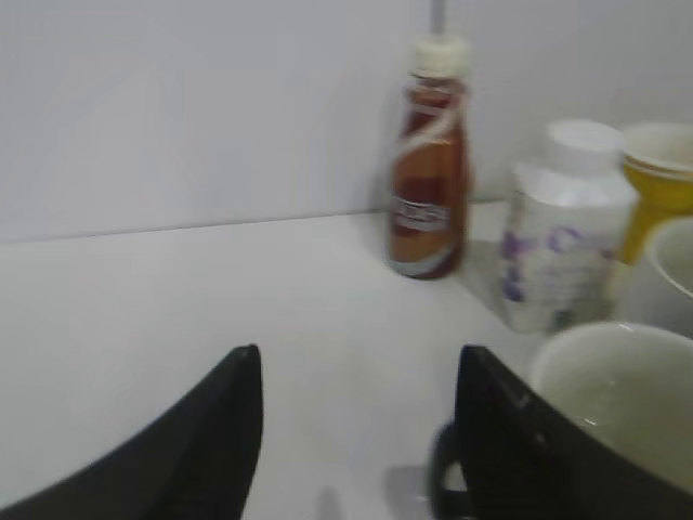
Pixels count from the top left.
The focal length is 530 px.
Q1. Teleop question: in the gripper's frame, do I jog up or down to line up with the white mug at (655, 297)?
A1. down

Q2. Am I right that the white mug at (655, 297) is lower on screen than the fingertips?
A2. no

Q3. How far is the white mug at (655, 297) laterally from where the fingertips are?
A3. 13.5cm right

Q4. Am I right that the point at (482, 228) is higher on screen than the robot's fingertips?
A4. yes

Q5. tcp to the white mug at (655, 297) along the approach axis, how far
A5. 11.6cm

